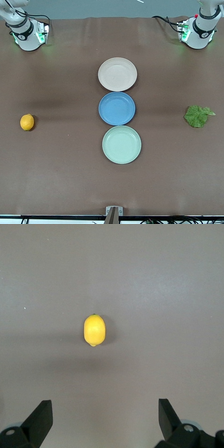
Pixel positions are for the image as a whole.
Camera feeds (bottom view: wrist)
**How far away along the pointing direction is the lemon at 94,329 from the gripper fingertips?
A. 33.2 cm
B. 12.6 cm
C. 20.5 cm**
A. 33.2 cm

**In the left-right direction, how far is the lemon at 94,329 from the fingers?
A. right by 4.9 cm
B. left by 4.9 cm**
B. left by 4.9 cm

